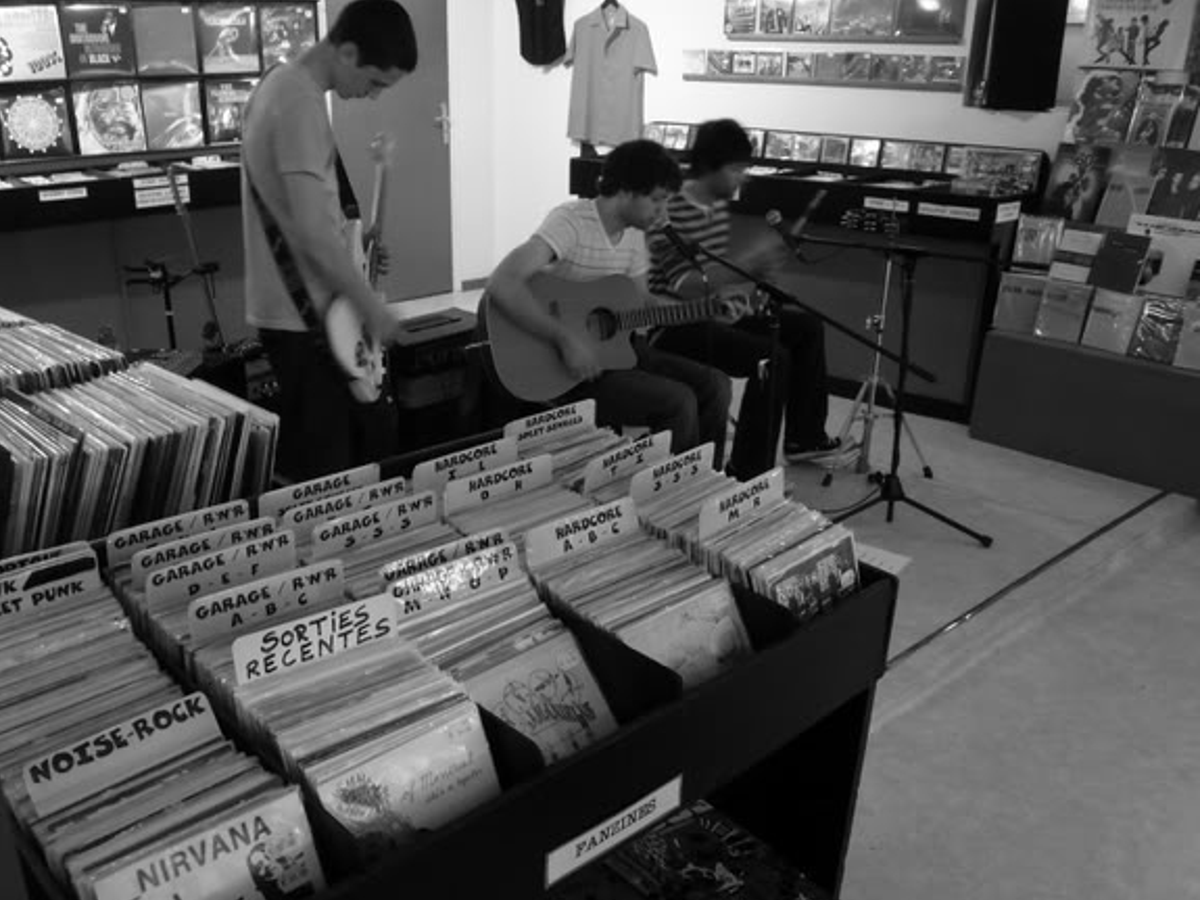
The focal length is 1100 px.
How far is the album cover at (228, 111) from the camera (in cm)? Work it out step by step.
Endpoints: (232, 79), (232, 144)
Actual span ~ 34.4 cm
Span in pixels = 144 - 79 = 65 px
Distance = focal length * actual span / span in pixels = 1100 * 34.4 / 65 = 582.2 cm
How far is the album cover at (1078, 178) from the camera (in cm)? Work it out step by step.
Endpoints: (1087, 143), (1068, 222)
Actual span ~ 32.4 cm
Span in pixels = sqrt((1087 - 1068)**2 + (222 - 143)**2) = 81 px
Distance = focal length * actual span / span in pixels = 1100 * 32.4 / 81 = 440.0 cm
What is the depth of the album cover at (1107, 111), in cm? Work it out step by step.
Endpoints: (1065, 139), (1139, 73)
Actual span ~ 37.7 cm
Span in pixels = sqrt((1139 - 1065)**2 + (139 - 73)**2) = 99 px
Distance = focal length * actual span / span in pixels = 1100 * 37.7 / 99 = 418.9 cm
